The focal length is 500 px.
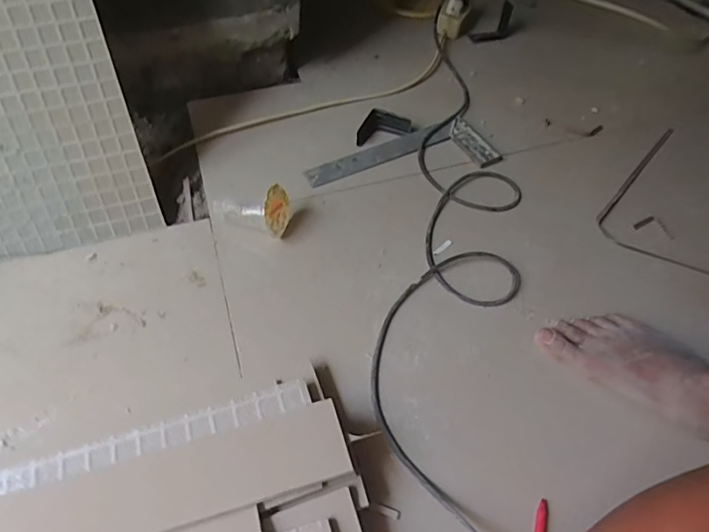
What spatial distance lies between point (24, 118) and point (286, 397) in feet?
1.68

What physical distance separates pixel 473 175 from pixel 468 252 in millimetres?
158

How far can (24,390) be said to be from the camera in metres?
0.58

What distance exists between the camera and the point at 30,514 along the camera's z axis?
45.7cm

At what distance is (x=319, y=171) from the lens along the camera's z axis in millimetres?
809

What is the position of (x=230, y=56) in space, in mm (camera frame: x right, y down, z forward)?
(-218, -369, 871)

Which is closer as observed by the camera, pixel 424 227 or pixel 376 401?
pixel 376 401

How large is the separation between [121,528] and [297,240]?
1.334ft

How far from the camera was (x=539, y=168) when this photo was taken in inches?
34.51

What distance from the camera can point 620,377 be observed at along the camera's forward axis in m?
0.56

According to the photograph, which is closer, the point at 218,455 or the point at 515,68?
the point at 218,455

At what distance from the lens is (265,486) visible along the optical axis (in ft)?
1.54

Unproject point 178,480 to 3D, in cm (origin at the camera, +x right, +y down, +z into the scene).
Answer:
(-17.0, 20.7, 47.7)

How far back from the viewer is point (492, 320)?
2.108ft

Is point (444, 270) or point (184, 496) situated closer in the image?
point (184, 496)

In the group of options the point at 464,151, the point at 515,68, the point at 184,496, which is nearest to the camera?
the point at 184,496

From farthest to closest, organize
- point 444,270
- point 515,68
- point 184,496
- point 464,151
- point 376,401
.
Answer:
point 515,68, point 464,151, point 444,270, point 376,401, point 184,496

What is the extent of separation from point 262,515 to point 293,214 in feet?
1.38

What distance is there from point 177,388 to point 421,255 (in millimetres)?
361

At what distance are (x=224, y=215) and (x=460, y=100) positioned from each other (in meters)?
0.49

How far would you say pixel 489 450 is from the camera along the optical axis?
1.784 ft

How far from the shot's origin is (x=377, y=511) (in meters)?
0.50

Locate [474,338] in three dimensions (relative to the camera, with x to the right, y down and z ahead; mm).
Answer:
(152, 91, 628)
